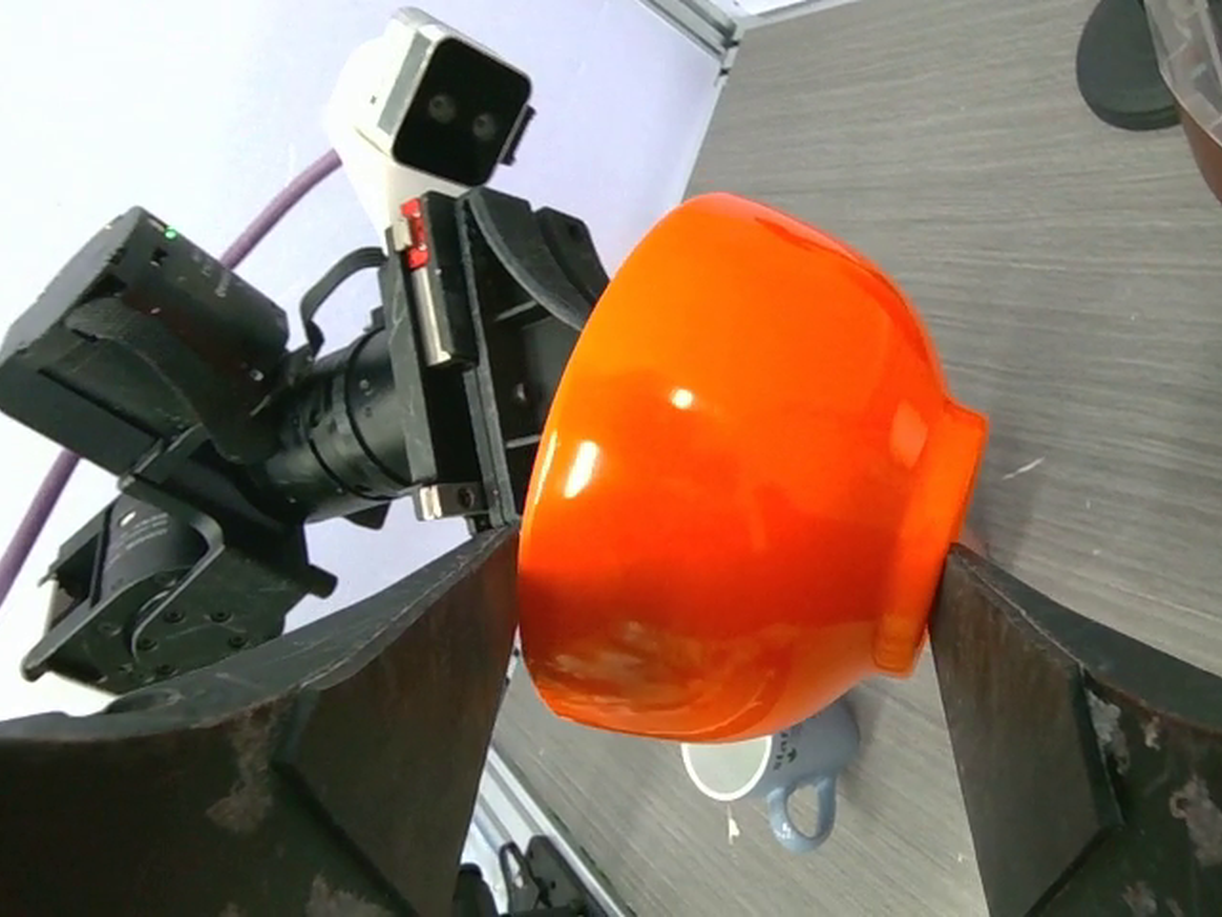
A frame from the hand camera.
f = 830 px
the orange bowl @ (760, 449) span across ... 2.6 inches
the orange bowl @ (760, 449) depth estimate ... 4.9 inches
